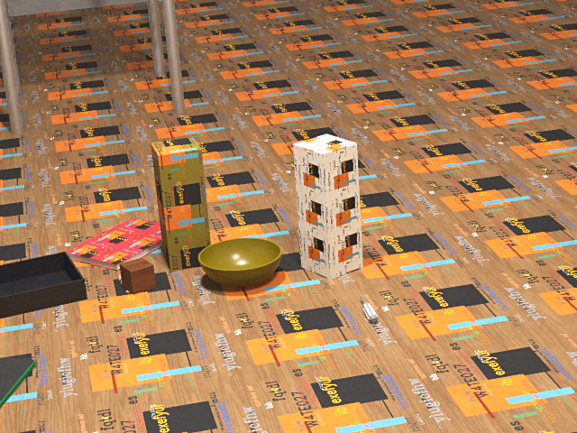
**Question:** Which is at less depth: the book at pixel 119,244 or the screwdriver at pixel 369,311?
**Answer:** screwdriver

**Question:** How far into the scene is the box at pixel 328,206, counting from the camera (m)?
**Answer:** 1.92

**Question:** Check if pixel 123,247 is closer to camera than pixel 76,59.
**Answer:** yes

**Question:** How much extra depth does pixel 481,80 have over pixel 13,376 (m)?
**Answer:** 1.31

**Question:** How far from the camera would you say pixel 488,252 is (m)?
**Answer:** 2.03

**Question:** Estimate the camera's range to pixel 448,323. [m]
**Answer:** 1.79

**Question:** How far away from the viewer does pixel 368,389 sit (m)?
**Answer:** 1.63

